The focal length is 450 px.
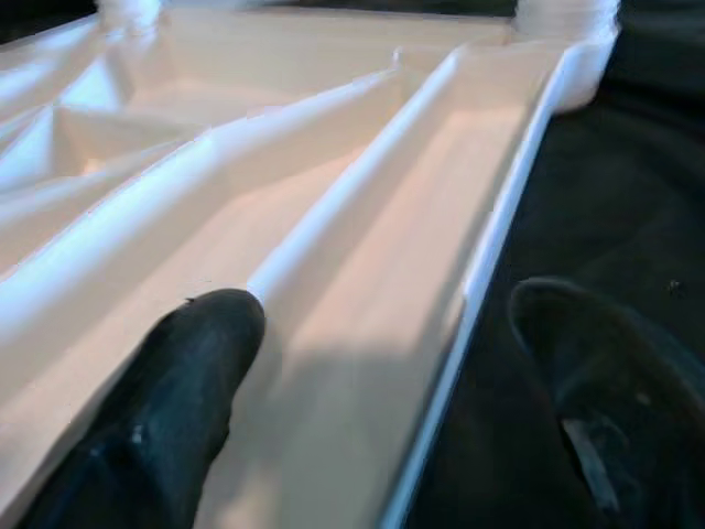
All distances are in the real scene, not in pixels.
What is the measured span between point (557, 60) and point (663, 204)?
8.2 cm

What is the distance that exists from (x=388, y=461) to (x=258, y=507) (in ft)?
0.09

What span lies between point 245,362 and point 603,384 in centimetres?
6.4

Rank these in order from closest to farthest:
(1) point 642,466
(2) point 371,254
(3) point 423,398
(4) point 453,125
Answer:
(1) point 642,466, (3) point 423,398, (2) point 371,254, (4) point 453,125

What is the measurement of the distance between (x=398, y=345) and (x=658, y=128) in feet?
0.71

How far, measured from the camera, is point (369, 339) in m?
0.13

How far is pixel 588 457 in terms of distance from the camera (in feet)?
0.24

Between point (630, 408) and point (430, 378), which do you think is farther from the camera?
point (430, 378)

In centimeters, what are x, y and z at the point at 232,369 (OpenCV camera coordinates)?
(-2.2, 2.1, 8.3)

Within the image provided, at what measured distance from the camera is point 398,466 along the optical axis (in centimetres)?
9.5

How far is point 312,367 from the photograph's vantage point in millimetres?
119

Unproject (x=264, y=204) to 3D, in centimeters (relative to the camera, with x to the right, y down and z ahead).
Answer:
(-3.5, -2.2, 17.9)

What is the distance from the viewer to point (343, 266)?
14.9 centimetres

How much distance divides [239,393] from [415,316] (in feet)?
0.18

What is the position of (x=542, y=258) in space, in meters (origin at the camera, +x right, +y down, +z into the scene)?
(0.074, 0.000, 0.174)

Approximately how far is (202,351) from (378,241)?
0.10 m

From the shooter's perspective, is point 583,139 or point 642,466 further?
point 583,139

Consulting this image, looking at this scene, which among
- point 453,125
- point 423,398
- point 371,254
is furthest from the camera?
point 453,125

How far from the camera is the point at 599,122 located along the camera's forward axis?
25.3cm

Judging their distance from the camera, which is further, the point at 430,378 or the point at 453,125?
the point at 453,125

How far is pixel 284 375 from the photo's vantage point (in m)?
0.12

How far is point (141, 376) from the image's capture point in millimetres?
63

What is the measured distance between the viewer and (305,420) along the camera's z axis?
0.347ft
